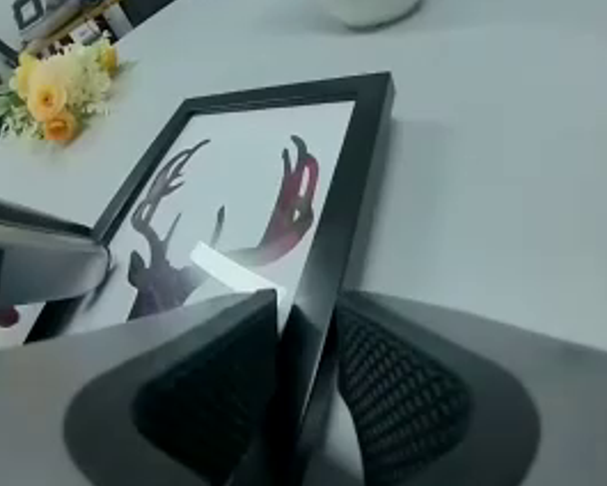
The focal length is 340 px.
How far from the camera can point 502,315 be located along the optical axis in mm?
119

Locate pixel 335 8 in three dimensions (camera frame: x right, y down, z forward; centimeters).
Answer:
(2.7, -19.0, 23.8)

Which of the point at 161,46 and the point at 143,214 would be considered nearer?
the point at 143,214

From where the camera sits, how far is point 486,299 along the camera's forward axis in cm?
12.5

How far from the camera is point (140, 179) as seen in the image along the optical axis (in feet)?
0.600

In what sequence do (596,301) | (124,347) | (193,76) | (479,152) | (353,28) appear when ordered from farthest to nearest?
(193,76)
(353,28)
(479,152)
(596,301)
(124,347)

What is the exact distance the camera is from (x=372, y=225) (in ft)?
0.521

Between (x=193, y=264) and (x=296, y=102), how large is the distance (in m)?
0.094

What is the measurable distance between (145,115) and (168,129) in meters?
0.143

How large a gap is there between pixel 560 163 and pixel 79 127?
46.5cm

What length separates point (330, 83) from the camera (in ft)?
0.517

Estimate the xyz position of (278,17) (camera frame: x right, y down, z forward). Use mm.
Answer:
(-30, -254, 336)

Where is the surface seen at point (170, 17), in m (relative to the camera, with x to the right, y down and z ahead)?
(-0.259, -0.409, 0.528)

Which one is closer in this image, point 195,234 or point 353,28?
point 195,234

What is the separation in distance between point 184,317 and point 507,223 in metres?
0.126

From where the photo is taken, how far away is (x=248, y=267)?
0.143 m

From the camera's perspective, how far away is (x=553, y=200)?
0.424 feet

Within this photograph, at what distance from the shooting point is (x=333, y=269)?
128 mm

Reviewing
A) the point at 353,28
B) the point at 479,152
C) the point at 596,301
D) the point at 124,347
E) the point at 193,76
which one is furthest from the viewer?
the point at 193,76

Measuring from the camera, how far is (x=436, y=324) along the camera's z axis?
9.1 centimetres

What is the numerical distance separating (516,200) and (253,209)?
11.5 centimetres

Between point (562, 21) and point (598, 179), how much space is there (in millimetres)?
144
